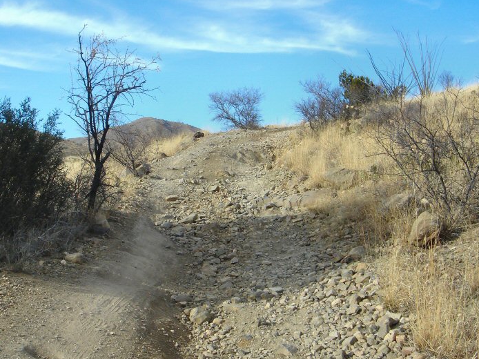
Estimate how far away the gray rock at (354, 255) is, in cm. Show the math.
Endpoints: (343, 258), (366, 252)
Physical size ≈ 30.7 cm
Size in pixels = √((366 − 343)² + (258 − 252)²) = 24 px
Focal length ≈ 520 px
Distance = focal length × physical size / size in pixels = 520 × 30.7 / 24 = 665.2 cm
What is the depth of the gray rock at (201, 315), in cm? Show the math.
Endpoints: (188, 315), (211, 315)
Physical size ≈ 26.2 cm
Size in pixels = 211 − 188 = 23 px
Distance = focal length × physical size / size in pixels = 520 × 26.2 / 23 = 592.3 cm
